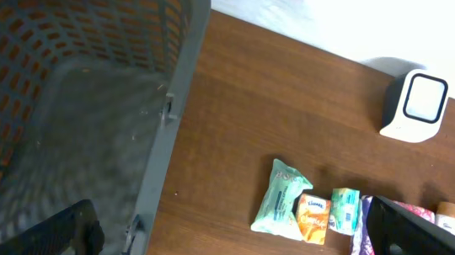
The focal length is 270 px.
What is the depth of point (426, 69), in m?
0.548
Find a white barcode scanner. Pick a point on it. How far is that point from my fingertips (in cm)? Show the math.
Where the fingertips would meet: at (231, 213), depth ≈ 9.5 cm
White barcode scanner: at (417, 91), depth ≈ 50.1 cm
Forward = object depth − fingertip depth = 50.1 − 9.5 = 40.6 cm
Right of the fingertips ≈ 33.9 cm
Down from the fingertips ≈ -8.1 cm
Total distance = √(forward² + right² + down²) = √(40.6² + 33.9² + (-8.1)²) = 53.5 cm
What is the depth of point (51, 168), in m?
0.439
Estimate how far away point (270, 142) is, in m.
0.526
